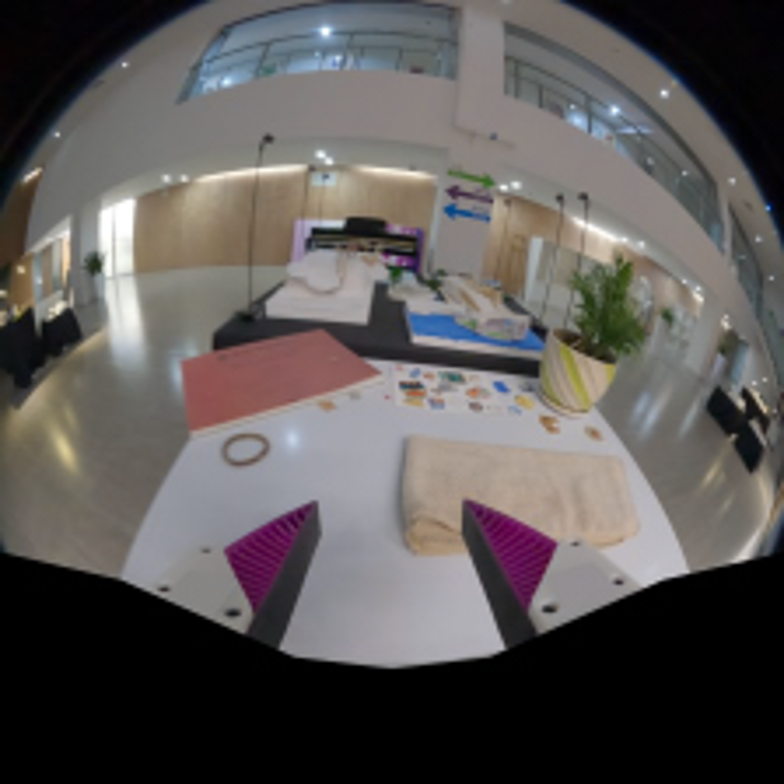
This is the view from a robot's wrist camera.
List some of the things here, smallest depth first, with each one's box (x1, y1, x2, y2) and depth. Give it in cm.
beige folded towel: [402, 438, 640, 556], 36.8 cm
potted green plant: [539, 256, 644, 416], 51.5 cm
red book: [182, 329, 382, 434], 55.0 cm
sticker sheet: [392, 364, 539, 416], 61.0 cm
black microphone stand: [238, 133, 273, 322], 88.7 cm
blue folder: [410, 312, 542, 350], 90.5 cm
white cloth: [266, 259, 374, 326], 95.2 cm

